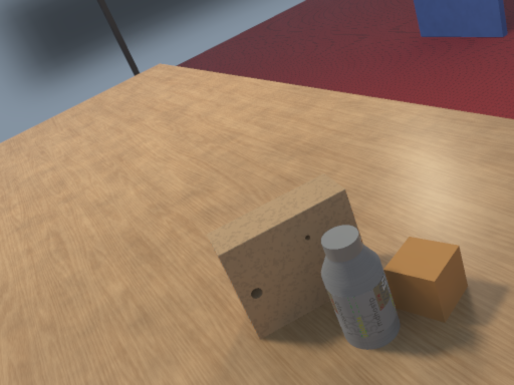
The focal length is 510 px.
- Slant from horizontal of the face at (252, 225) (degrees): 0
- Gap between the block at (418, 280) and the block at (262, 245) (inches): 1.6
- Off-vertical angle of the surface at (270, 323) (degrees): 0
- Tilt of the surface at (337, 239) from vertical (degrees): 90
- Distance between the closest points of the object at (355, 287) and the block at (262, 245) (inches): 1.2
